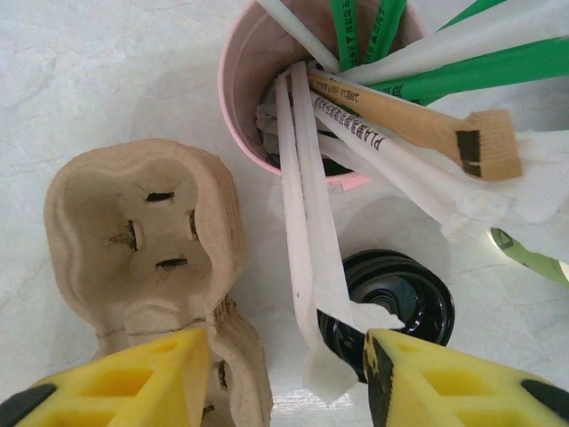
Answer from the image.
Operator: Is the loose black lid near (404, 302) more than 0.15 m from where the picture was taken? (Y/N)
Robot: Y.
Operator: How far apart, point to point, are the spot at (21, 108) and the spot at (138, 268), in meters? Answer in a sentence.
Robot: I'd say 0.178 m.
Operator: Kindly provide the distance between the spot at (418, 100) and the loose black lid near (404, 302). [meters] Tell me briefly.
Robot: Estimated: 0.158 m.
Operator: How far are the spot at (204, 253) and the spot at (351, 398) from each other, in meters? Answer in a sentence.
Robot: I'd say 0.172 m.
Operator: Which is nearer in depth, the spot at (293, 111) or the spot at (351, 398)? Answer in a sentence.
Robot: The spot at (293, 111) is closer.
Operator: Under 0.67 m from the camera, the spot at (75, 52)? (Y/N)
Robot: Y.
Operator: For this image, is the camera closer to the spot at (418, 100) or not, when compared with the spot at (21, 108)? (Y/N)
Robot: Y.
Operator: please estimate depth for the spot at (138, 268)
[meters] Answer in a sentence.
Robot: The depth is 0.237 m.
